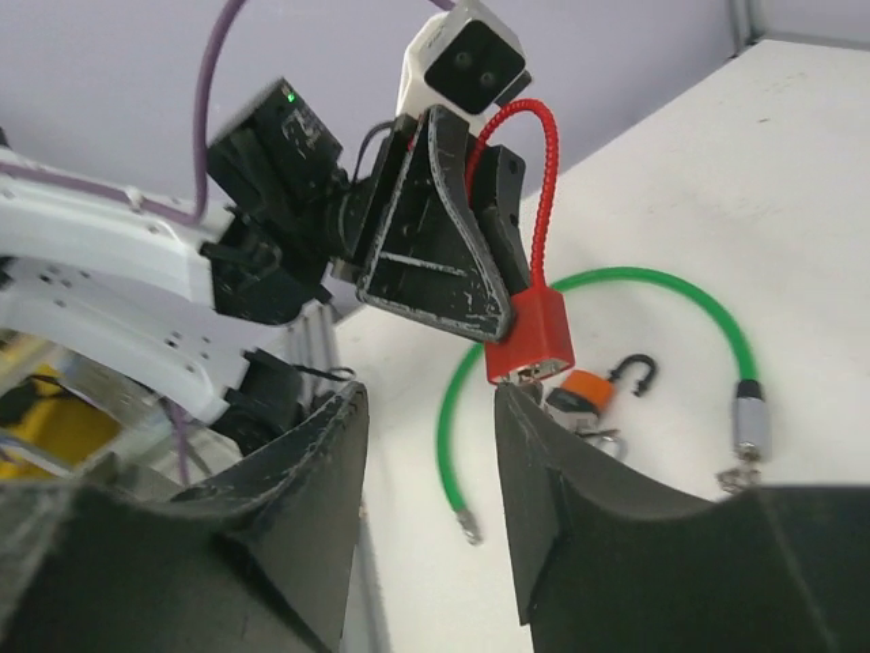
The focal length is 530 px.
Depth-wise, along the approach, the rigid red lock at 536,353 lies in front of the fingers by 3.4 cm.
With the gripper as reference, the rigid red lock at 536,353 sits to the right.
